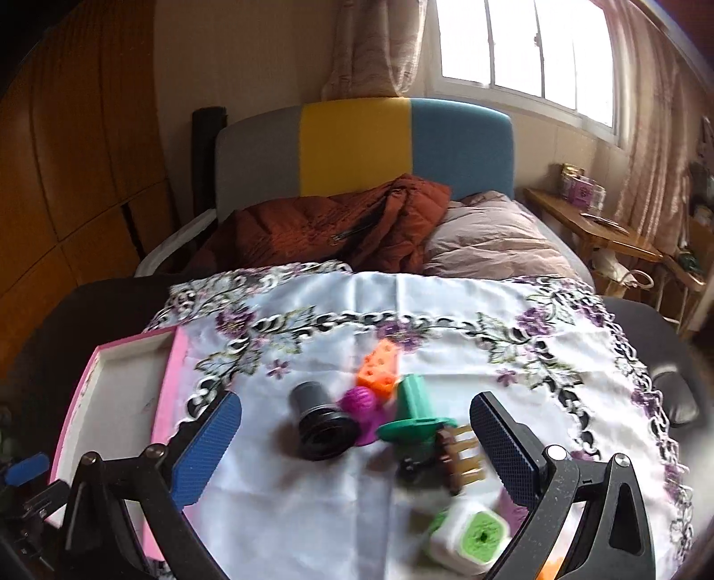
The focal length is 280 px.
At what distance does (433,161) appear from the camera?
0.762 m

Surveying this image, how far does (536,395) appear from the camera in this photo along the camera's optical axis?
251 mm

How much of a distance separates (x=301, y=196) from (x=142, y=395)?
31.25 inches

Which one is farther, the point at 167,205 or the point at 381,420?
the point at 167,205

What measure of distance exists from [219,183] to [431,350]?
100.2 cm

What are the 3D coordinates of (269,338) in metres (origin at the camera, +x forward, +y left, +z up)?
(0.334, 0.108, -0.033)

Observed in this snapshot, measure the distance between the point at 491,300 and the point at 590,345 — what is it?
179 millimetres

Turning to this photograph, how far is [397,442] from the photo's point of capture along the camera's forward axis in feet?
0.737

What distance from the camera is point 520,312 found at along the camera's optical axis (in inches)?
14.07

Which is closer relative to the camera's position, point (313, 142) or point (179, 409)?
point (179, 409)

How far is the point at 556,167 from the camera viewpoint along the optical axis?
89.6cm

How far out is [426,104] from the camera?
27.34 inches

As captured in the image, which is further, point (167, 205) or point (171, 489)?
point (167, 205)

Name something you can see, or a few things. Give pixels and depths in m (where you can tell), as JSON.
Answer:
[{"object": "toys", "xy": [357, 415], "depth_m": 0.225}, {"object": "curtain", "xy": [375, 45]}, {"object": "window", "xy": [527, 58]}]

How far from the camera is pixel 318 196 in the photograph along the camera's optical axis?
0.803 metres

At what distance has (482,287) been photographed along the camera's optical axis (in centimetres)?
40.7

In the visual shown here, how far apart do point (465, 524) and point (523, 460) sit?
117 mm

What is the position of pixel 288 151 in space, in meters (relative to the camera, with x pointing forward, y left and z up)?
(0.807, 0.228, 0.553)
